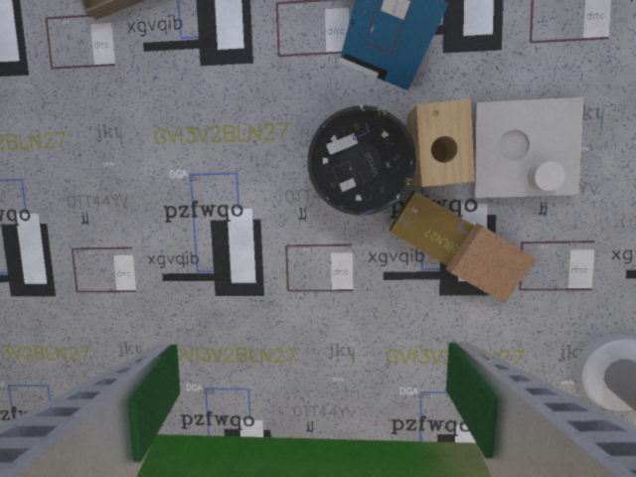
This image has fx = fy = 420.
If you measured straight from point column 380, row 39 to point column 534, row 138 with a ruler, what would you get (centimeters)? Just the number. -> 20
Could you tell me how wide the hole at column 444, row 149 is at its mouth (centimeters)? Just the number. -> 3
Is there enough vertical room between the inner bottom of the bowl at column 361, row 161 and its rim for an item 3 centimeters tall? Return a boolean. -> true
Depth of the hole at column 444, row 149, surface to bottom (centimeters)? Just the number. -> 5
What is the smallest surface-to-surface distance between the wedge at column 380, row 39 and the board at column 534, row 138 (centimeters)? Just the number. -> 7
